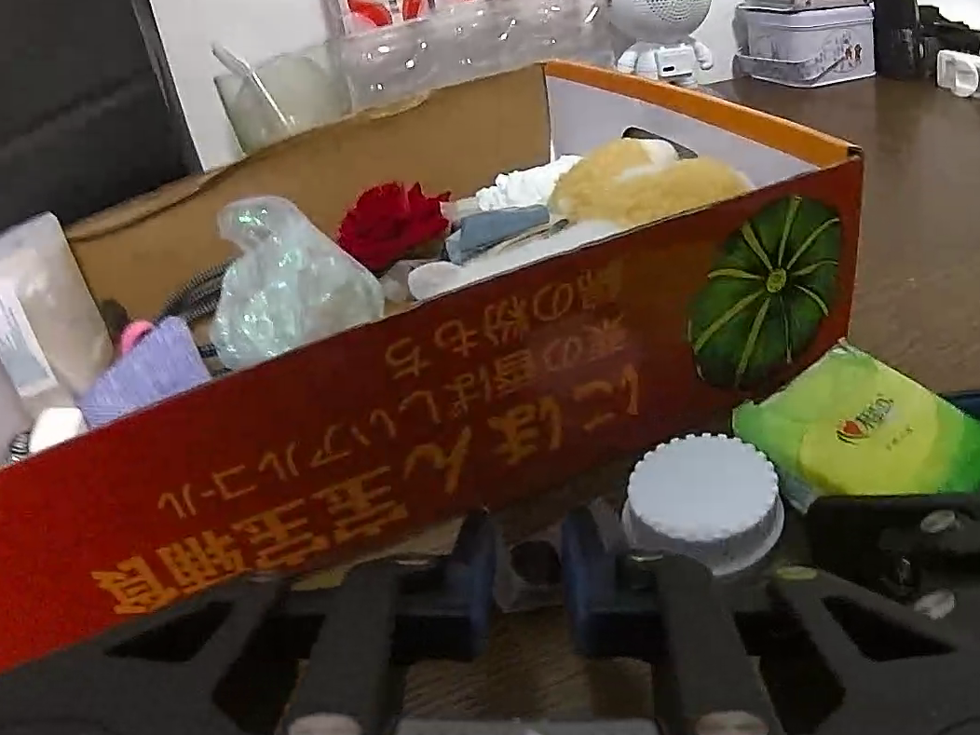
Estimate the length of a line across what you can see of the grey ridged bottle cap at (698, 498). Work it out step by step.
Real size ≈ 4.0 cm
Edge pixels: (629, 477), (784, 524)
Apparent size = sqrt((784 - 629)^2 + (524 - 477)^2) = 162 px
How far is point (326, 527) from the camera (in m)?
0.164
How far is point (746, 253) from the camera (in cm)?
17.6
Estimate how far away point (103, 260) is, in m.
0.305
